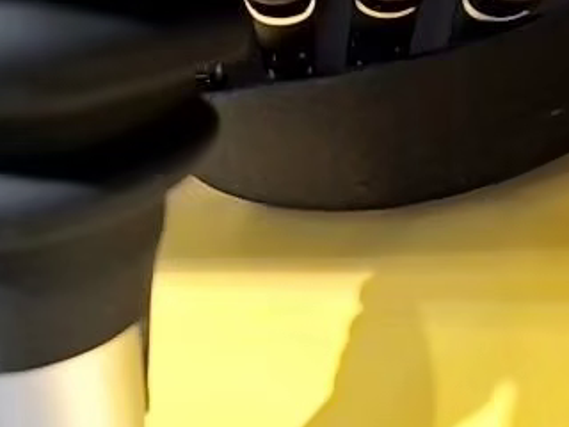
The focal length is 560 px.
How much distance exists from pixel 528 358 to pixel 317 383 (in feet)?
0.178

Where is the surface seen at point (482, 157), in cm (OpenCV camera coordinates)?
(5.5, -1.6, 15.2)

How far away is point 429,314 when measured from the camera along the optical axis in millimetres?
146

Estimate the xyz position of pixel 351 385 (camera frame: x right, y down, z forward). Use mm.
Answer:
(17, 45, 143)

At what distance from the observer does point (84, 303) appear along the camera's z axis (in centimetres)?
6.6

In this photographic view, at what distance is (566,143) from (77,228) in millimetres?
140

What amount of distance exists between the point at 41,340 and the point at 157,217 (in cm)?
1.9

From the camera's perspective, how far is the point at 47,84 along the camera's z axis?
2.01 inches

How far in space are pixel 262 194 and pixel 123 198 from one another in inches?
4.80

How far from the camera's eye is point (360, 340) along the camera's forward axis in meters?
0.149

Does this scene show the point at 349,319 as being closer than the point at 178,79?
No

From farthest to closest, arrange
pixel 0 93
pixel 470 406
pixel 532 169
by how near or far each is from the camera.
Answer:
1. pixel 532 169
2. pixel 470 406
3. pixel 0 93

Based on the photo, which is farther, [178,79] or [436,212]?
[436,212]

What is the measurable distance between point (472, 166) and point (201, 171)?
86 mm

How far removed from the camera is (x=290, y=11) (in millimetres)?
139

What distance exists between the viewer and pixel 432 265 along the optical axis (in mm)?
154

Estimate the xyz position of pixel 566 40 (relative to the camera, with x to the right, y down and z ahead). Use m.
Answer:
(0.069, -0.043, 0.132)

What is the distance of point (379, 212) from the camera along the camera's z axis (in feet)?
0.549

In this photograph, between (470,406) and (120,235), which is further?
(470,406)

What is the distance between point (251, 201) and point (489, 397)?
9.7 centimetres

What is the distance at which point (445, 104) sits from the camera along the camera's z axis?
14.1 centimetres

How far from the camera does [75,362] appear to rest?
0.070m

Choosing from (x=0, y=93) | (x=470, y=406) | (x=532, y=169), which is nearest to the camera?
(x=0, y=93)
